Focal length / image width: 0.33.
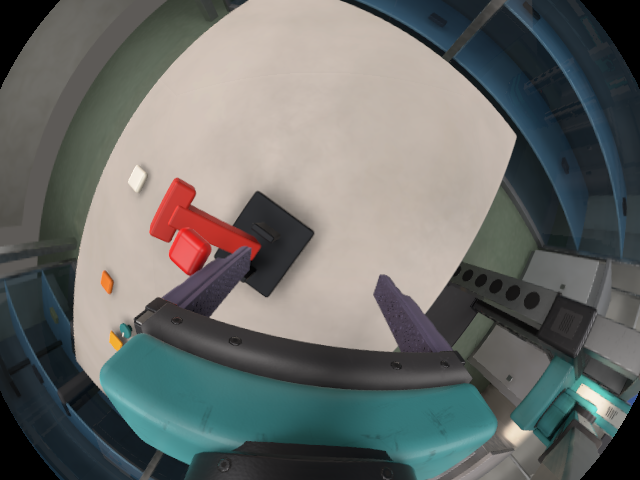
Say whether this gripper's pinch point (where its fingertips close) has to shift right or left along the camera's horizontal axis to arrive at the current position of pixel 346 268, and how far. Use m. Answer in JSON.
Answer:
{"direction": "right", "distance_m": 0.054}

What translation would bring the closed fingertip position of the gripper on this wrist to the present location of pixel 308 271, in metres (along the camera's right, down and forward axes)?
(-0.015, 0.025, 0.177)

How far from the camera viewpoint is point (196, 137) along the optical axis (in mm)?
350

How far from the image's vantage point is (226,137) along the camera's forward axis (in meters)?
0.354

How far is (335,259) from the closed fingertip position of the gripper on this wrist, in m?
0.179

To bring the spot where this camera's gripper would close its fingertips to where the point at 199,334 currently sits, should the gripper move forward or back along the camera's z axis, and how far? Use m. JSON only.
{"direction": "back", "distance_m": 0.146}

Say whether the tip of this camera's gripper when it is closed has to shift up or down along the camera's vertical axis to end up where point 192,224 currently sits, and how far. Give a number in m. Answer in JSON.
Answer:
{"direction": "up", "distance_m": 0.049}

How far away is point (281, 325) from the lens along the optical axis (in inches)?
15.38

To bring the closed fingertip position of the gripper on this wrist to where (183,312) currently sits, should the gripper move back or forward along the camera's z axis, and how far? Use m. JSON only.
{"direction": "back", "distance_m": 0.138}

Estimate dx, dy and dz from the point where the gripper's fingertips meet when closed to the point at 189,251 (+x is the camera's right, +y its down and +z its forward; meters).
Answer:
(-0.081, -0.024, -0.082)

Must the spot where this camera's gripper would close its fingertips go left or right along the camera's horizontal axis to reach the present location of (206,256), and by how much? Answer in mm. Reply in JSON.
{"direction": "left", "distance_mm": 71}

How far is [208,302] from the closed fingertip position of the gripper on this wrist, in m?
0.112

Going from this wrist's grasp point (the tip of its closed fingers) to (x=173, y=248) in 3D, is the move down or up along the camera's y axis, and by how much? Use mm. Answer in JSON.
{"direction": "up", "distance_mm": 26}

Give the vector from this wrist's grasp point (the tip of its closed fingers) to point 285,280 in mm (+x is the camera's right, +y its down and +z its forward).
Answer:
(-58, 42, 177)

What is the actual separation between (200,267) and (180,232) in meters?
0.028

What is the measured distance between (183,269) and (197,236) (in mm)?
25

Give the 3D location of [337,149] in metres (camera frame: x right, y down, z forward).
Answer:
(0.032, -0.165, 0.364)

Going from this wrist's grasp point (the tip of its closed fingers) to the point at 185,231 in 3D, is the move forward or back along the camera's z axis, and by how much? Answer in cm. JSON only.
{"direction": "back", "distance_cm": 8.1}

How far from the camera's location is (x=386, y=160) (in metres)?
0.368

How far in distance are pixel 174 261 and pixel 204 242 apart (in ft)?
0.090
